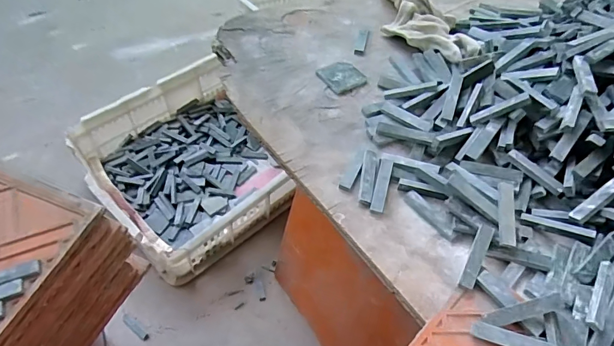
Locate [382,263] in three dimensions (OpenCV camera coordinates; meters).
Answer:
(0.070, 0.084, 0.391)

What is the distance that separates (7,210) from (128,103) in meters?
0.50

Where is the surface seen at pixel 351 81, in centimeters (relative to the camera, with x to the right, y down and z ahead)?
(5.4, -11.2, 51.4)

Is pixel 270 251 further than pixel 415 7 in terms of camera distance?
Yes

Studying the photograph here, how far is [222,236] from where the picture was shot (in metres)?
0.82

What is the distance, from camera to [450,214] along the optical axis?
1.359ft

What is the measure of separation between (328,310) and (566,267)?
0.41 meters

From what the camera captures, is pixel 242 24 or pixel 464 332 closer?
pixel 464 332

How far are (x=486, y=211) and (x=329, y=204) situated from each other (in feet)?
0.49

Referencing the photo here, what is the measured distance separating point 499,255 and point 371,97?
225mm

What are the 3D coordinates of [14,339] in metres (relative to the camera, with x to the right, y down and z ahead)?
(-0.242, 0.138, 0.349)

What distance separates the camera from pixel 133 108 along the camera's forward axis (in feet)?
2.85

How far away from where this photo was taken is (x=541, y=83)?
1.523ft

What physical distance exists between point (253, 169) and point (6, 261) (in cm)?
61.3

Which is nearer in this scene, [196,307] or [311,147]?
[311,147]

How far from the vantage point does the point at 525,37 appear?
0.52 m

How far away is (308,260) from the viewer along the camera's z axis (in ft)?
2.30

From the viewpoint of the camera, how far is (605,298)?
0.35 m

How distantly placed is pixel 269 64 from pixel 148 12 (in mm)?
785

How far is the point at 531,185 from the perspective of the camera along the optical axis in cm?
42.6

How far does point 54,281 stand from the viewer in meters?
0.37

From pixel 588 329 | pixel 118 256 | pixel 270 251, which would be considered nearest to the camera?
pixel 588 329

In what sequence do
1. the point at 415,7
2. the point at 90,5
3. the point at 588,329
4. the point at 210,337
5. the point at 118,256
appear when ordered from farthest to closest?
the point at 90,5 > the point at 210,337 > the point at 415,7 > the point at 118,256 > the point at 588,329
